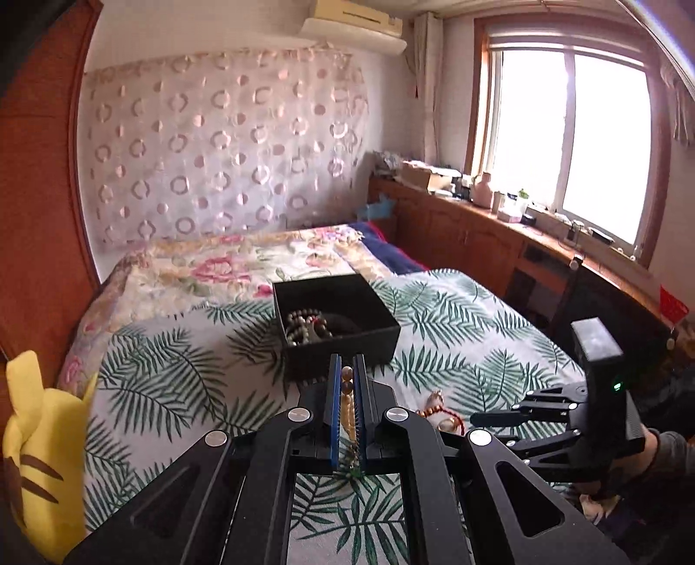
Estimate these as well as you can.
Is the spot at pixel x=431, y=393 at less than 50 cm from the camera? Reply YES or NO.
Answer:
YES
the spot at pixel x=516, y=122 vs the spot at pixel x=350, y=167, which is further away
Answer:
the spot at pixel x=350, y=167
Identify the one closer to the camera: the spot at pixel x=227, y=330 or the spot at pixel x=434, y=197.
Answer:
the spot at pixel x=227, y=330
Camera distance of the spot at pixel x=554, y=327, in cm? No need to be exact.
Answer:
70 cm
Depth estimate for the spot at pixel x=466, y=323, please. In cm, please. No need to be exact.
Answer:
40 cm
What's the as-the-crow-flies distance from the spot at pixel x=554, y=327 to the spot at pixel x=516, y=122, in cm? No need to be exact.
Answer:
164 cm
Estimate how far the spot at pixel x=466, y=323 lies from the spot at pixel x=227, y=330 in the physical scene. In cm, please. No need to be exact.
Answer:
36 cm
